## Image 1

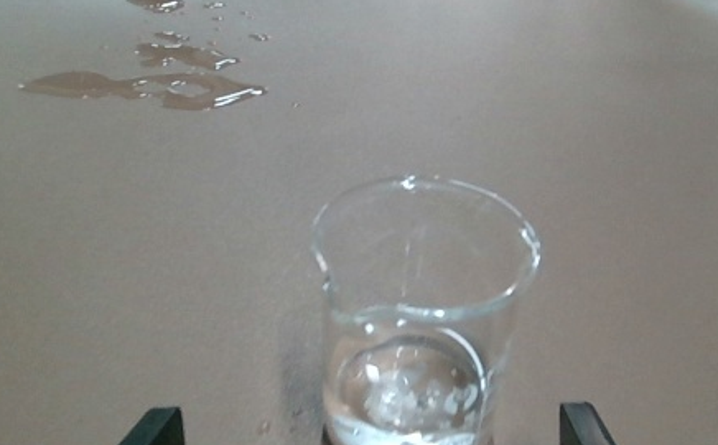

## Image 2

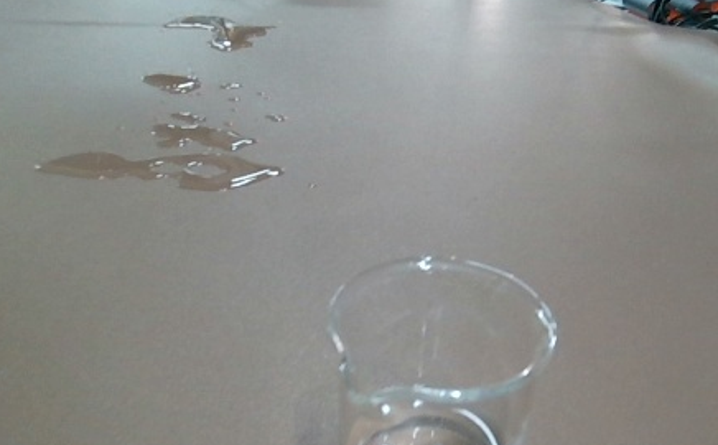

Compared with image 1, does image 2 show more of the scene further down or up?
Up.

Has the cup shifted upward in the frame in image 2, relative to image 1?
No.

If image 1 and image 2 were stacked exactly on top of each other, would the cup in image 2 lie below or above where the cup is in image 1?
Below.

